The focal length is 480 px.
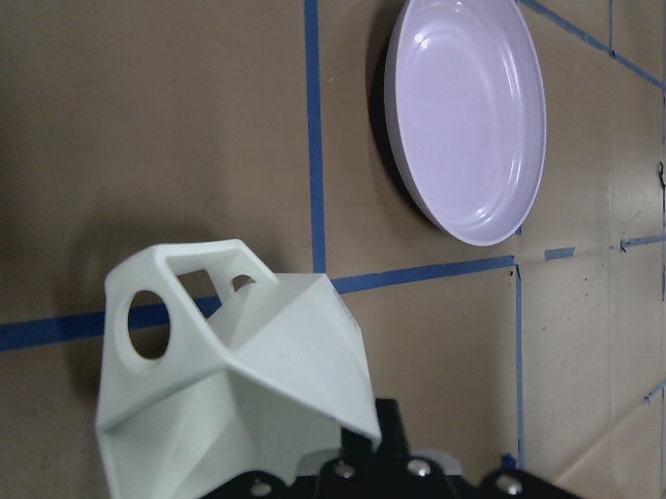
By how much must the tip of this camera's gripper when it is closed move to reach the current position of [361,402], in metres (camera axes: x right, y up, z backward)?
(-0.004, 0.008, 0.004)

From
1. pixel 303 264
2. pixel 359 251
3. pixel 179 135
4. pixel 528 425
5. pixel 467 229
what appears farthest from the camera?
pixel 528 425

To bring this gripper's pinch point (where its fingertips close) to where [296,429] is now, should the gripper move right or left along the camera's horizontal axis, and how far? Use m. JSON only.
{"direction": "left", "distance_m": 0.028}

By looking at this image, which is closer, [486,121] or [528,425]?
[486,121]

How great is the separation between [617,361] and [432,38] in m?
0.511

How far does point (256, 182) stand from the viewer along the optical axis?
248 mm

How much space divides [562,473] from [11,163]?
0.565m

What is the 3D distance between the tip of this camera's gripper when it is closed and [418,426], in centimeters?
20.3

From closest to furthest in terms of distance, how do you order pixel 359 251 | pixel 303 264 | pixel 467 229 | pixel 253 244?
1. pixel 253 244
2. pixel 303 264
3. pixel 359 251
4. pixel 467 229

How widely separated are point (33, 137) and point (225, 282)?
0.093 meters

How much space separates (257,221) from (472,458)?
0.925 ft

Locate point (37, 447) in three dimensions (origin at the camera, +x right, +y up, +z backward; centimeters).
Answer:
(-11.5, -7.7, -18.4)

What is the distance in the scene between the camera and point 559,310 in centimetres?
50.1

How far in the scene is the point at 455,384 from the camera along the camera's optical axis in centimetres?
37.5

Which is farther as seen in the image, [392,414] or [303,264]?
[303,264]

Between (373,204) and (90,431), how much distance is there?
19.6 cm

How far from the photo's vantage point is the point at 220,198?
0.234 metres

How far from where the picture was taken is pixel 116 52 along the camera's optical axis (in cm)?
20.0

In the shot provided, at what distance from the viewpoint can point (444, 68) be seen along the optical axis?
35.0 cm

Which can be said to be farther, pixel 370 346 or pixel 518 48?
pixel 518 48

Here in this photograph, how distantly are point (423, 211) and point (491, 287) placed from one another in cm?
12.9

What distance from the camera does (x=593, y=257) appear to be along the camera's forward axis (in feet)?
1.852

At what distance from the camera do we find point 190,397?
0.618 ft

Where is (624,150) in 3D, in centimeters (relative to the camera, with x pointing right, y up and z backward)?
(37.9, 13.0, -63.3)

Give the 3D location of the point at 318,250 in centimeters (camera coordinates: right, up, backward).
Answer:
(-1.1, -0.1, -27.8)

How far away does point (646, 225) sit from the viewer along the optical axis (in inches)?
27.65

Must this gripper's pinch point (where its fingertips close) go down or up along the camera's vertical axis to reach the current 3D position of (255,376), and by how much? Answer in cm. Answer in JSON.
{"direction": "up", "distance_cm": 2.1}
